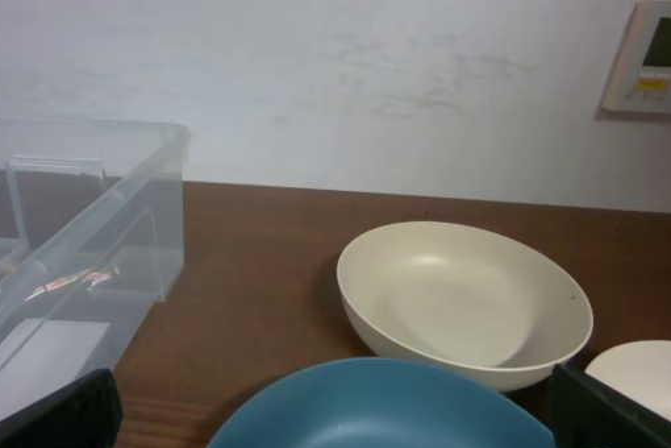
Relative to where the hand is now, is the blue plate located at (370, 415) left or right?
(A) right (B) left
(A) right
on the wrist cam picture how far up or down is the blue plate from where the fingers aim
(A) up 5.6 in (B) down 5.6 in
(B) down 5.6 in
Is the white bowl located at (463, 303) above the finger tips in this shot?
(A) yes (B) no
(A) yes
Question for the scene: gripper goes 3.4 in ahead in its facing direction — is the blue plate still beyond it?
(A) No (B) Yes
(B) Yes
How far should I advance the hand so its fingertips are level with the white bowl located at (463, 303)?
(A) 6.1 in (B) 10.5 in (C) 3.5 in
(B) 10.5 in
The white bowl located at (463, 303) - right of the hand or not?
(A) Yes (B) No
(A) Yes
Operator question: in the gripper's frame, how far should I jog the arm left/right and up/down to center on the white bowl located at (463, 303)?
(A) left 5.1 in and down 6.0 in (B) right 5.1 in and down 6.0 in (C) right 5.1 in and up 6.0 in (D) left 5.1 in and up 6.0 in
(B) right 5.1 in and down 6.0 in
